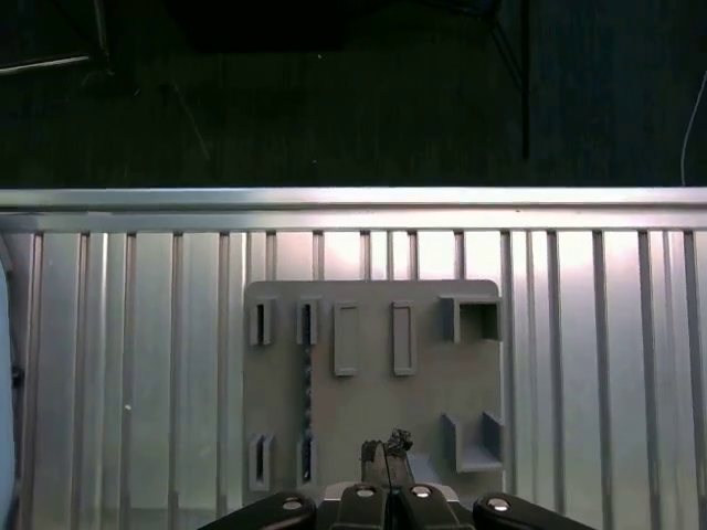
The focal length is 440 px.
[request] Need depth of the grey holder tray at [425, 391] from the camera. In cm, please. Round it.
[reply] About 36 cm.
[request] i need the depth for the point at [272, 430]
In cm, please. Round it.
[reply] Its depth is about 35 cm.
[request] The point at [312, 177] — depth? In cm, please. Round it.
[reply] Roughly 119 cm from the viewpoint.
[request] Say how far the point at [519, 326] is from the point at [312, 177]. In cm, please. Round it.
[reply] The distance is about 91 cm.
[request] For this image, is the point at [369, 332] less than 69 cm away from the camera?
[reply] Yes.
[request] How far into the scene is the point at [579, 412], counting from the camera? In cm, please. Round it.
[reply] Estimated at 36 cm.
